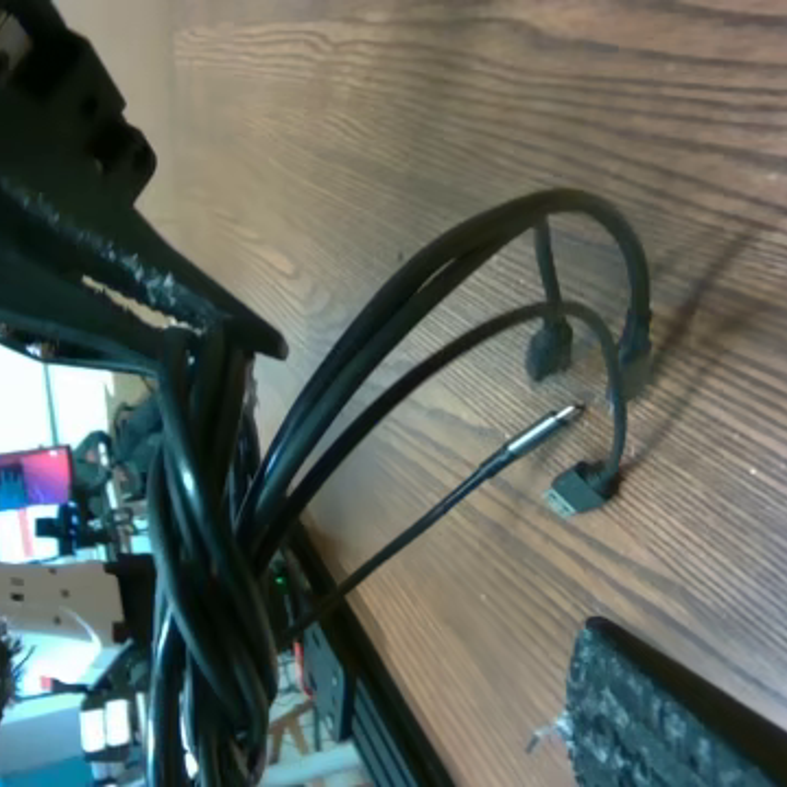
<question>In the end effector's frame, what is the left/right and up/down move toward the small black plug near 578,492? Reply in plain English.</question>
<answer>It's 0.099 m to the right and 0.068 m down.</answer>
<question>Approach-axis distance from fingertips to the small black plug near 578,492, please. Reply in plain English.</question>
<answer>Estimated 0.144 m.</answer>
